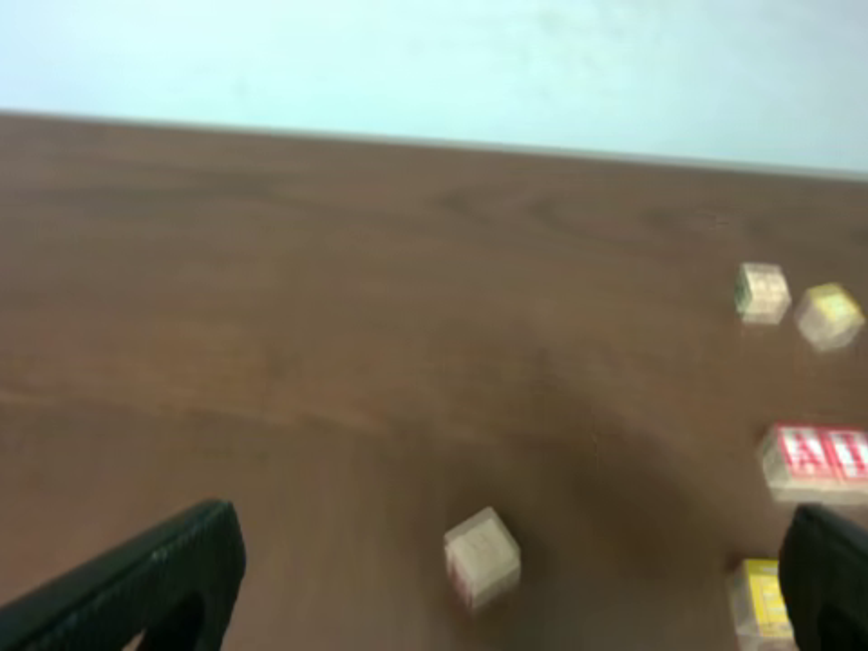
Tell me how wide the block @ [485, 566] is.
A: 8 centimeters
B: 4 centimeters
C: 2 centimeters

B

